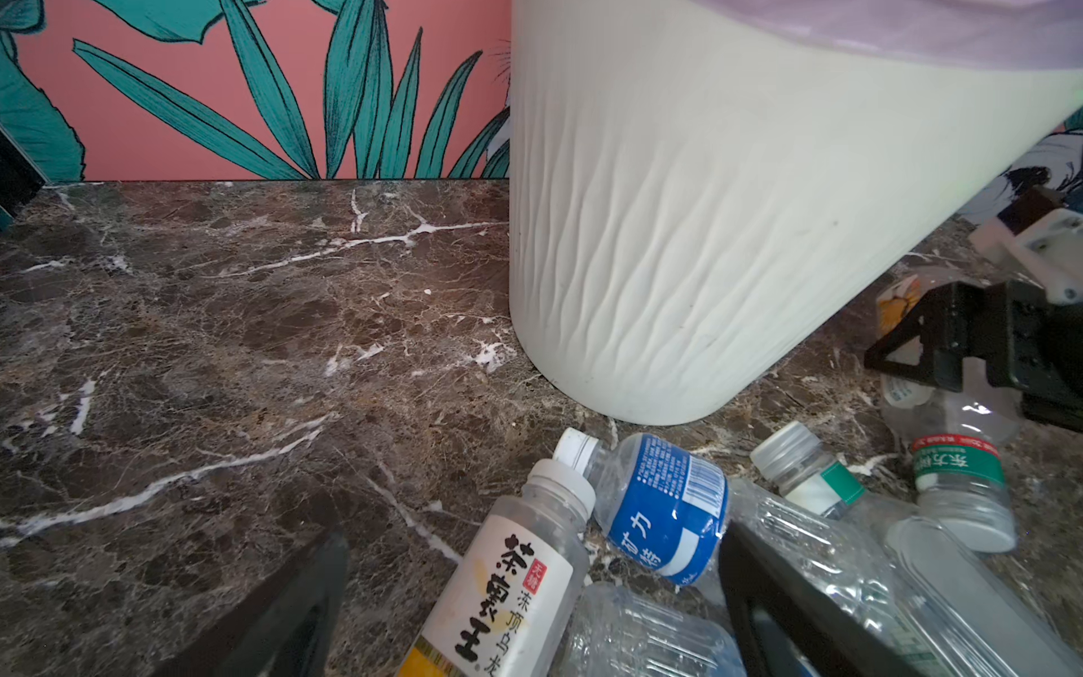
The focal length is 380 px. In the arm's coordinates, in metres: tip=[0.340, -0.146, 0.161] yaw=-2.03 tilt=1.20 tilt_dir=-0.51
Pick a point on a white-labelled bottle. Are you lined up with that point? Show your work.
White-labelled bottle: at (509, 590)
Going straight down, the gripper lands at: (500, 607)
Gap right in the picture ≈ 0.003 m
Gap up in the picture ≈ 0.005 m
Picture right, in the arm's axes = (cos(yaw), sin(yaw)) = (cos(-2.03), sin(-2.03)) = (-0.443, -0.896)
Picture up, in the arm's axes = (-sin(yaw), cos(yaw)) = (0.896, -0.443)
Move = gap right × picture right + gap up × picture up = 0.003 × (-0.443, -0.896) + 0.005 × (0.896, -0.443) = (0.003, -0.005) m
New position = tip + move = (0.340, -0.146) + (0.003, -0.005) = (0.343, -0.151) m
Length of the move = √(0.003² + (-0.005)²) = 0.006 m
Lined up (within 0.02 m)? 0.006 < 0.02, so yes
